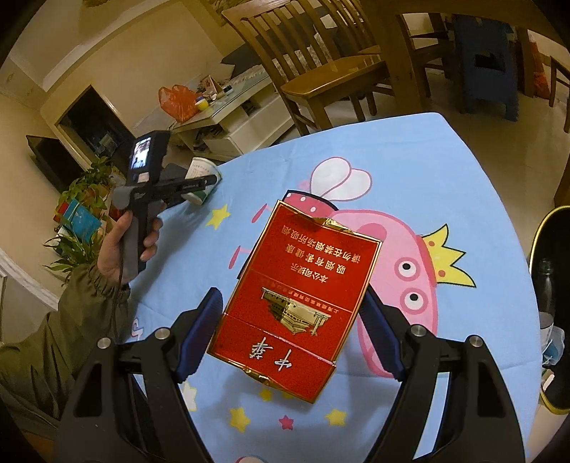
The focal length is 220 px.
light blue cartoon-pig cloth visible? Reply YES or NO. YES
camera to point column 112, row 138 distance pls 2.579 m
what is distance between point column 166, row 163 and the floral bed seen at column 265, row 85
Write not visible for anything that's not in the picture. not visible
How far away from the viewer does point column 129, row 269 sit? 0.269 m
